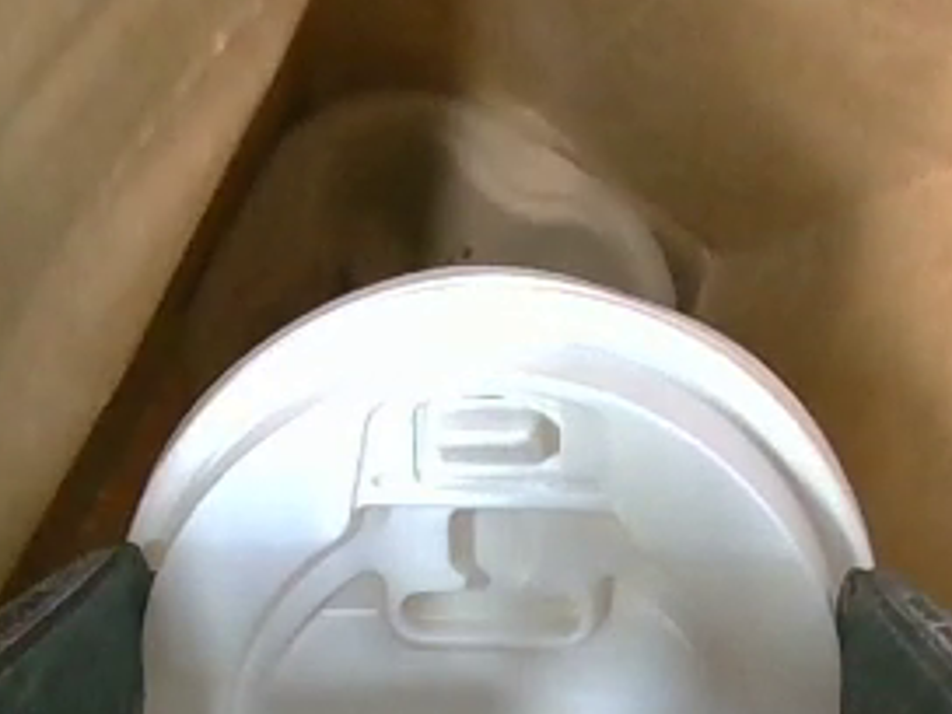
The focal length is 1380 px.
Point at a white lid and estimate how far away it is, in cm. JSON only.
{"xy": [502, 540], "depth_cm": 14.2}
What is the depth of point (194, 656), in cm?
14.3
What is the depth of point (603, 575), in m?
0.143
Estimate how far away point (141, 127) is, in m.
0.130
